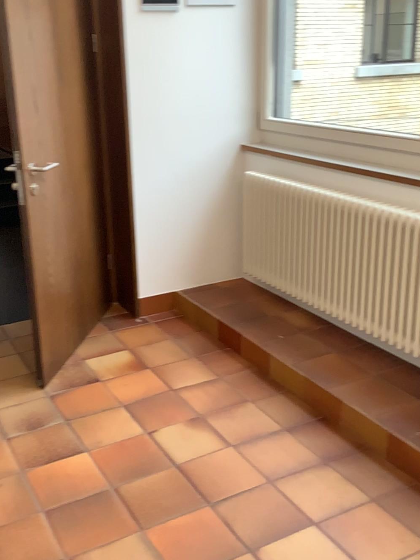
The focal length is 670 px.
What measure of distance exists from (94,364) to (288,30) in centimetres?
217

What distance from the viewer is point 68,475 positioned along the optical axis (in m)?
2.46

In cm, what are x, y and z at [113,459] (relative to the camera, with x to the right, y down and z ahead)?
(-37, 68, 256)

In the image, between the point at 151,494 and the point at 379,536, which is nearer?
the point at 379,536

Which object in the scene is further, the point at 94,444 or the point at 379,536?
the point at 94,444

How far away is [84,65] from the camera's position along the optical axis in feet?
11.9

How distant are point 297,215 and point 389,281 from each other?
0.68m

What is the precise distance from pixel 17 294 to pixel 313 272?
1817 millimetres

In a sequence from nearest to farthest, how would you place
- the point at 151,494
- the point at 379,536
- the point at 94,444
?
the point at 379,536 → the point at 151,494 → the point at 94,444

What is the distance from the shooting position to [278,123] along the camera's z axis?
147 inches

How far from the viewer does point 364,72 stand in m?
4.32

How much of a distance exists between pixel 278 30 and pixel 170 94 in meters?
0.76

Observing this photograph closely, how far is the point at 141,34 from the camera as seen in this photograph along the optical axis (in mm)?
3403

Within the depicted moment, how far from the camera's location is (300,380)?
294 cm

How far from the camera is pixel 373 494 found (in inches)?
92.9

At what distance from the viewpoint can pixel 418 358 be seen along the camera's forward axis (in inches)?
112

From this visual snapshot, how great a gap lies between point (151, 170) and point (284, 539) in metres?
2.14

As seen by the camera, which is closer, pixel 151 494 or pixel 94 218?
pixel 151 494

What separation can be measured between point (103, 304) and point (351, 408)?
1.75 metres

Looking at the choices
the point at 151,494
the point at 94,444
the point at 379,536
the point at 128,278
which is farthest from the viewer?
the point at 128,278

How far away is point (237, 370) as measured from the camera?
10.7 feet

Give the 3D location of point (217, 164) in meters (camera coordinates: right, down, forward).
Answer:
(0.05, -0.67, 3.88)

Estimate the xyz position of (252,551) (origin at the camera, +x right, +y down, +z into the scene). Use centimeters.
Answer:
(13, 83, 210)
